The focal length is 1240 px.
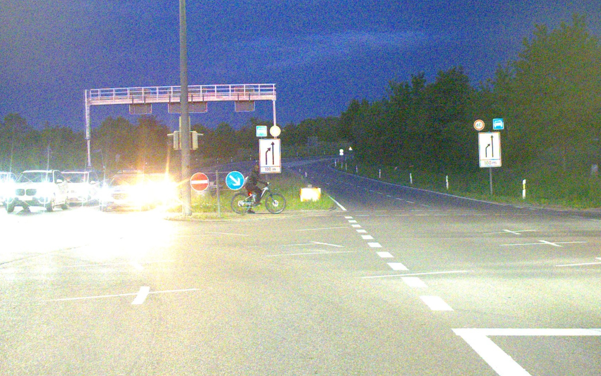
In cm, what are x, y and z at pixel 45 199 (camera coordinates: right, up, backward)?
(-1002, -46, -4879)

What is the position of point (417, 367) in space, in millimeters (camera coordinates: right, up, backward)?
(941, -1428, -9949)

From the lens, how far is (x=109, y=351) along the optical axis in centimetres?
1072

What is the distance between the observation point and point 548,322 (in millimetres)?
12767

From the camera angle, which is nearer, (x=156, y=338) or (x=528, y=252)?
(x=156, y=338)

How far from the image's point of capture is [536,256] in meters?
23.2

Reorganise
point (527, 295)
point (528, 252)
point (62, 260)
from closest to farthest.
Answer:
point (527, 295), point (62, 260), point (528, 252)

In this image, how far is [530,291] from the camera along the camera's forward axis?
16.4 metres

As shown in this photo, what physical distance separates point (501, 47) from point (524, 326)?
198 feet

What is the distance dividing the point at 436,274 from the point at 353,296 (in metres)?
3.61

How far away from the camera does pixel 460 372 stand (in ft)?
31.6

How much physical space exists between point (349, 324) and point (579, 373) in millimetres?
3428

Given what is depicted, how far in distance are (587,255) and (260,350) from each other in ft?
43.6

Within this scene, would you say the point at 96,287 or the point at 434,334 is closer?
the point at 434,334

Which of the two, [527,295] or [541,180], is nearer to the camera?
[527,295]

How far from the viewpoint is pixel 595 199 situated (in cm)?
5029

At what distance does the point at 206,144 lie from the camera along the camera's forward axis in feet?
138

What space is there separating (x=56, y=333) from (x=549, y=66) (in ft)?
201

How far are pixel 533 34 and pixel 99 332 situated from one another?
61711 millimetres

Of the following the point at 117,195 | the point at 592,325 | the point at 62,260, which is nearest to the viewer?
the point at 592,325

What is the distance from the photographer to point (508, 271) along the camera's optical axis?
19684 mm

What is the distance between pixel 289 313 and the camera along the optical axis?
13.7 metres

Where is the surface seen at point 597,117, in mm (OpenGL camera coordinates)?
(16303, 3845, -67804)
